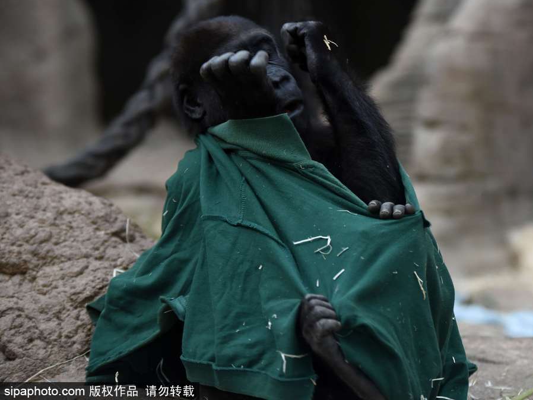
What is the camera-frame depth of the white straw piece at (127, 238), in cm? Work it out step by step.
Edges: (126, 219), (136, 258)
Actual size parallel to the image plane ≈ 5.2 cm
Size in the image = √((136 − 126)² + (258 − 219)²) = 40 px
Focal length ≈ 4150 px
Distance from the camera = focal length × actual size / size in the image = 4150 × 5.2 / 40 = 539.5 cm
